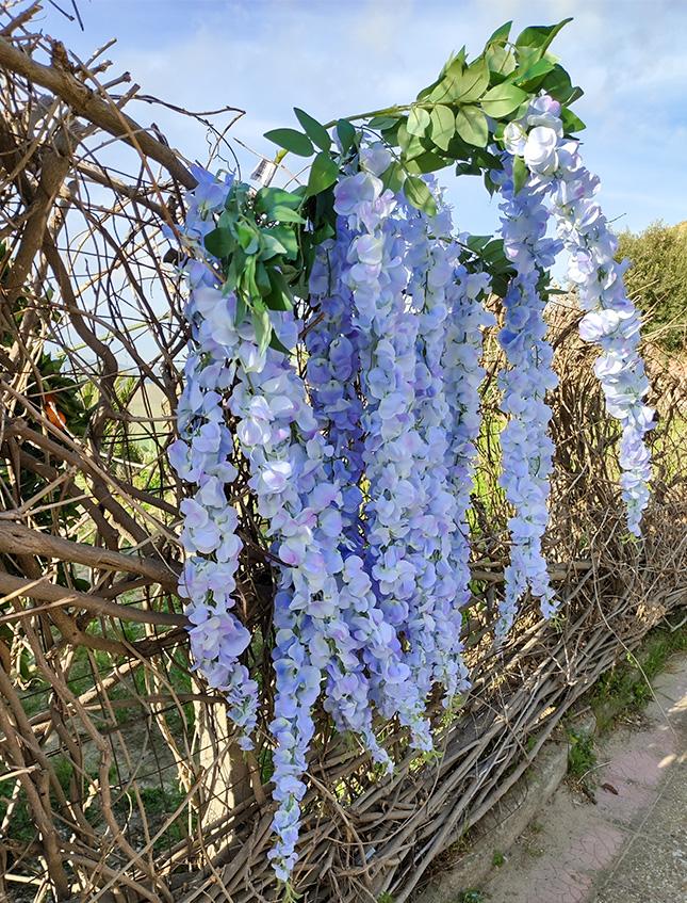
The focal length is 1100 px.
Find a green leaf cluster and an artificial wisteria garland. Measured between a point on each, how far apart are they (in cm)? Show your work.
Green leaf cluster: pixel (414, 147), depth ≈ 152.3 cm
Artificial wisteria garland: pixel (377, 436), depth ≈ 153.4 cm
Gap across the image ≈ 40.1 cm
Depth gap = 153.4 − 152.3 = 1.1 cm
Distance = √(gap across the image² + depth gap²) = √(40.1² + 1.1²) = 40.1 cm
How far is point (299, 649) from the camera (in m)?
1.57
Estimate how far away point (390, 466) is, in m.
1.53
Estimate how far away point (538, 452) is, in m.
1.82
